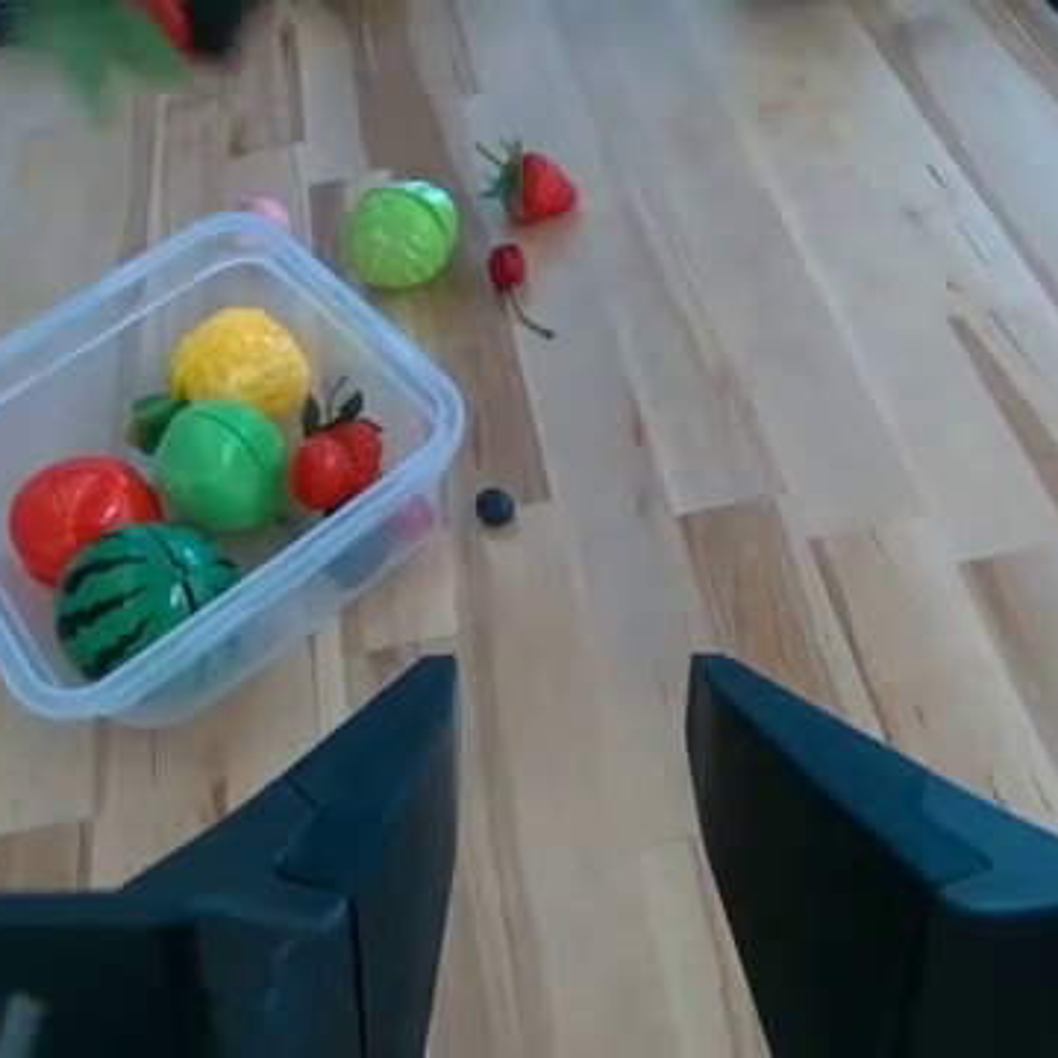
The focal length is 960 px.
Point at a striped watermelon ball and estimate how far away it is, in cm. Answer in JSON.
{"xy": [154, 571], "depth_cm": 32.1}
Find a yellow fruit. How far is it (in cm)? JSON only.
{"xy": [236, 362], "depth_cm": 39.1}
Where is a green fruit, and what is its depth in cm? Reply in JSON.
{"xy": [401, 224], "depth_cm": 44.9}
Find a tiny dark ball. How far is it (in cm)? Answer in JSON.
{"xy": [492, 501], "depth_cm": 38.2}
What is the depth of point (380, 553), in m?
0.363
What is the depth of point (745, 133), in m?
0.497
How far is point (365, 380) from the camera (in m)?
0.427
